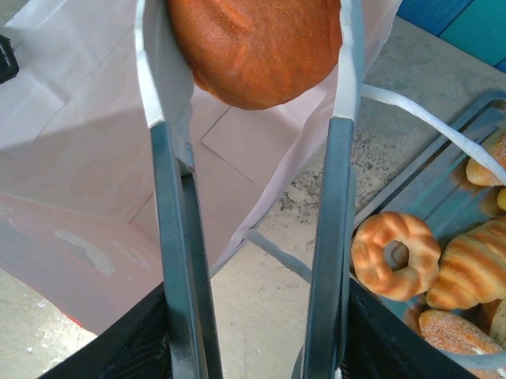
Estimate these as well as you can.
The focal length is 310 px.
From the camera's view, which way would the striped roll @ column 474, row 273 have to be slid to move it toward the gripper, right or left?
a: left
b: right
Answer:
a
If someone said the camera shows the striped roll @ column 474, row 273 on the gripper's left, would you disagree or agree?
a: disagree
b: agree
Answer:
a
